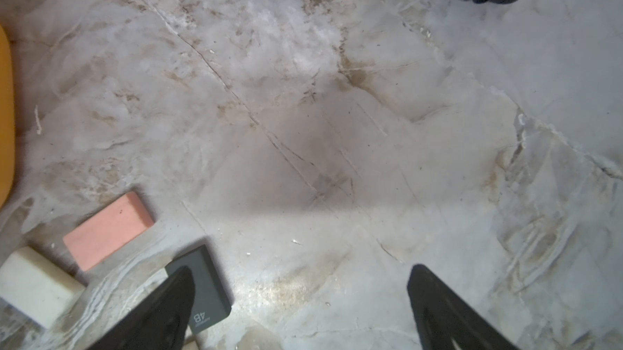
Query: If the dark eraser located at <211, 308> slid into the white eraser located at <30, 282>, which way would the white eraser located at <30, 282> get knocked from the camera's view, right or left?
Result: left
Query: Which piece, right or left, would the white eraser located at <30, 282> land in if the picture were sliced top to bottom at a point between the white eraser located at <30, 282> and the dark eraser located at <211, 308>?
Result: left
